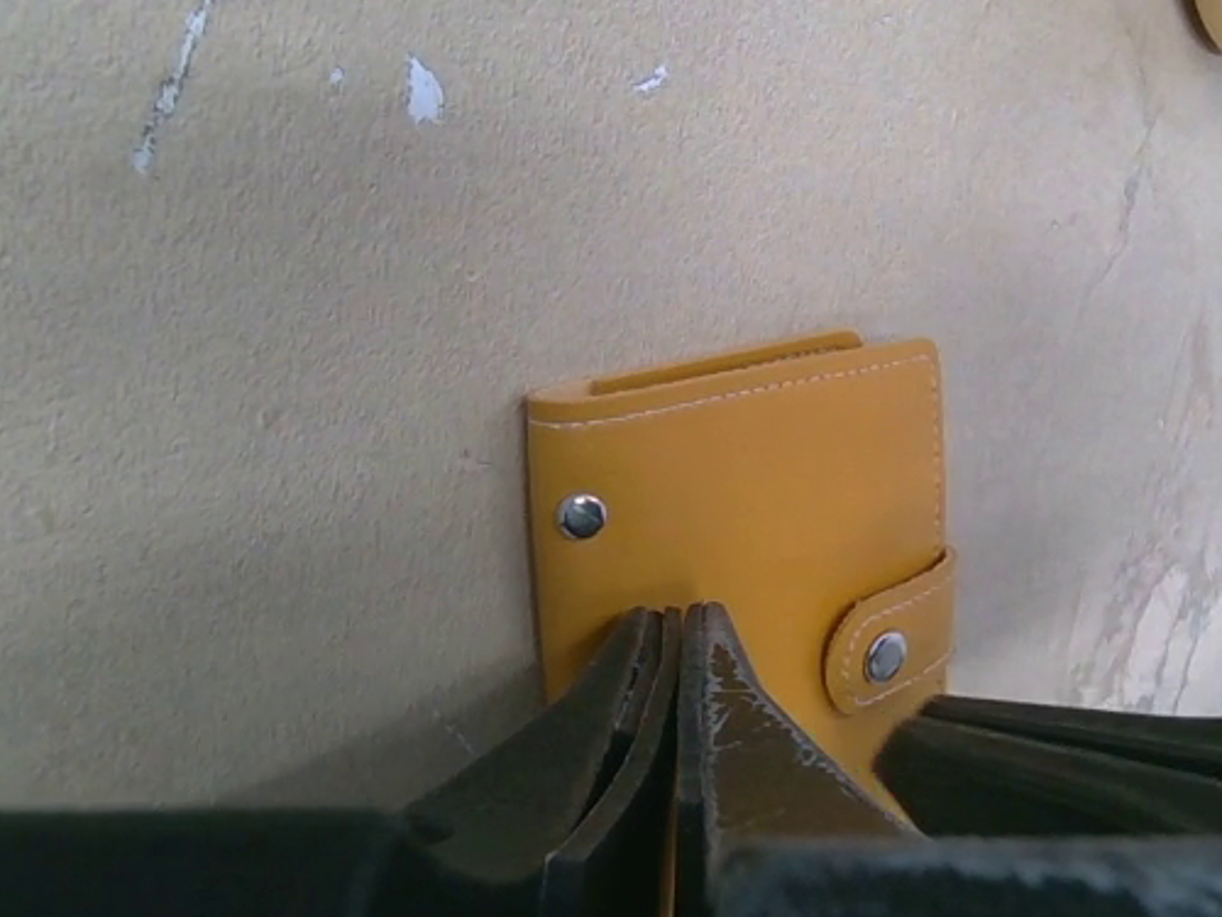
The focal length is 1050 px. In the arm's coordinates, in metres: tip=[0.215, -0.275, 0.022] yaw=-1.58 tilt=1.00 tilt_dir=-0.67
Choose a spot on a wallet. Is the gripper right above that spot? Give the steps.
Wallet: at (736, 470)
Where the gripper would land: (615, 608)
Error right in the picture ~ 0.016 m
Error up in the picture ~ 0.021 m
Picture right, in the arm's axes = (cos(yaw), sin(yaw)) = (cos(-1.58), sin(-1.58)) = (-0.009, -1.000)
Picture up, in the arm's axes = (-sin(yaw), cos(yaw)) = (1.000, -0.009)
Move = error right * picture right + error up * picture up = 0.016 * (-0.009, -1.000) + 0.021 * (1.000, -0.009) = (0.021, -0.016) m
Goal = tip + move = (0.215, -0.275) + (0.021, -0.016) = (0.236, -0.291) m
Distance to move = sqrt(0.021**2 + (-0.016)**2) = 0.026 m
Lined up (within 0.02 m)? 0.026 >= 0.02, so no
